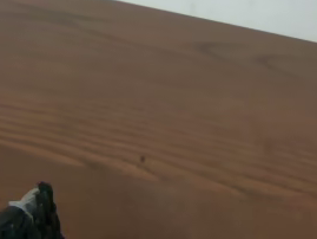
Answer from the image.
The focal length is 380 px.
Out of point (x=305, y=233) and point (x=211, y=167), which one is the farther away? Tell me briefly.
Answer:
Point (x=211, y=167) sits farther back.
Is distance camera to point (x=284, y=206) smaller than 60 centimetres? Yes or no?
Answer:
yes
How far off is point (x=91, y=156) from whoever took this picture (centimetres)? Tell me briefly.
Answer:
34.1 centimetres from the camera.
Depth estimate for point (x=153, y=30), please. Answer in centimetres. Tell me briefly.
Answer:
That's 54.2 centimetres.
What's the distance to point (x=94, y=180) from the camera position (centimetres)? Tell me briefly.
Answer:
It's 32.0 centimetres away.
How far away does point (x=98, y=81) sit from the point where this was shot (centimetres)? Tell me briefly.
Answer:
43.0 centimetres or so.
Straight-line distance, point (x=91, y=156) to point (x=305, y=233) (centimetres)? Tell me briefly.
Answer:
Around 18.5 centimetres, point to point.
